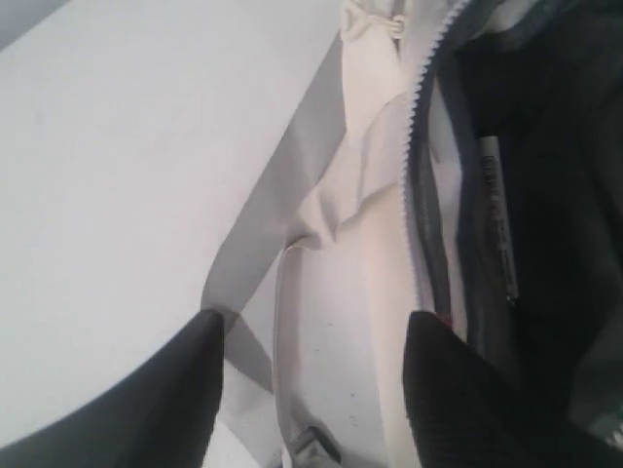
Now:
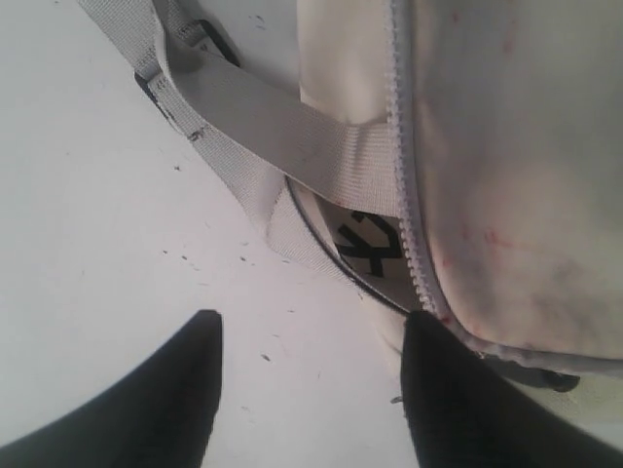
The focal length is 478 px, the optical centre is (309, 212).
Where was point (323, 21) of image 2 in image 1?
[399, 432]
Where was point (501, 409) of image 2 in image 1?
on the gripper
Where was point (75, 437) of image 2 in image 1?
on the gripper
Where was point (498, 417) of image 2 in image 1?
on the gripper
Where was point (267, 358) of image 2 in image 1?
out of view
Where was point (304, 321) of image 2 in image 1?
out of view
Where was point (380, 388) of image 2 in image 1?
out of view
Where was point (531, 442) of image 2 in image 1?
on the gripper
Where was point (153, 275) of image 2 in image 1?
out of view
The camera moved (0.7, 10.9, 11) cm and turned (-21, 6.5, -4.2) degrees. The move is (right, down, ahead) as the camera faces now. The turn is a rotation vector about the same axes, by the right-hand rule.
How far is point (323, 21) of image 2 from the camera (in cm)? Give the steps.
In image 1: (399, 432)
Lens distortion: small
With the camera's turn undone = (399, 432) rotated by (21, -6.5, 4.2) degrees = (329, 245)
Disparity in y = 245 − 21 = 224 px
Pixels from centre = 245 − 212 = 33 px
Depth = (focal length × move down − pixels from centre × move ahead) ÷ disparity = (478 × 10.9 − 33 × 11) ÷ 224 = (5210.2 − 363) ÷ 224 = 4847.2 ÷ 224 = 21.6 cm
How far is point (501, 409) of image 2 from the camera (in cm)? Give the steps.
In image 1: it moves with the camera, so can't triangulate
Depth by eye ≈ 7.6 cm
